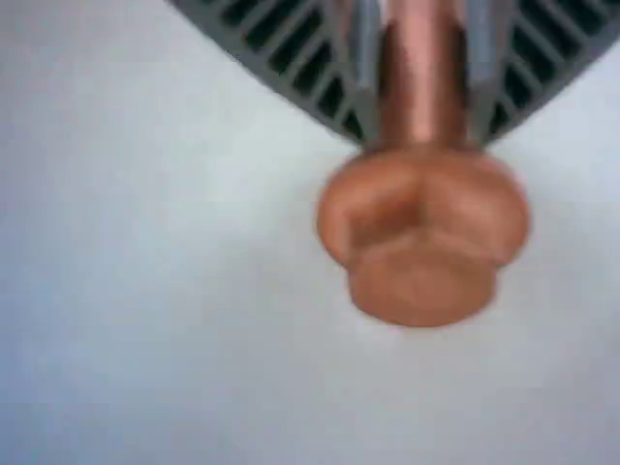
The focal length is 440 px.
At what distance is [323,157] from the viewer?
0.12 meters

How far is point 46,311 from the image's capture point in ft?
0.55

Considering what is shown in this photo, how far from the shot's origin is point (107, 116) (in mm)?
122

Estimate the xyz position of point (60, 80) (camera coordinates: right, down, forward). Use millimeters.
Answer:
(-64, -39, 118)

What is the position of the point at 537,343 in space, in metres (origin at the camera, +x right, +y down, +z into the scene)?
(0.076, 0.037, 0.142)

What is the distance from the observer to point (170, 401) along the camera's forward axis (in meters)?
0.19

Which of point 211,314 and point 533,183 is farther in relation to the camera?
point 211,314

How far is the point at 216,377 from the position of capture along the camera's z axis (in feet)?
0.58

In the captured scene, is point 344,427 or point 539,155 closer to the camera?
point 539,155

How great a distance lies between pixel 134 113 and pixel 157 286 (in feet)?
0.20

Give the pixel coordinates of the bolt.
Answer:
[421, 232]

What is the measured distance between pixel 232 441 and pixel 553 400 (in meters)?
0.13

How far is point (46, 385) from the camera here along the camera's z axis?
0.642 feet

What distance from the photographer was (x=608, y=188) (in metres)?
0.11

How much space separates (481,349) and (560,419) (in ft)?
0.15

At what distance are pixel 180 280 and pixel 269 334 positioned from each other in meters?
0.04

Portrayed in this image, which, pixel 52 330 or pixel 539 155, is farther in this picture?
pixel 52 330

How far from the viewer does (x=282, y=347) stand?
0.16 meters
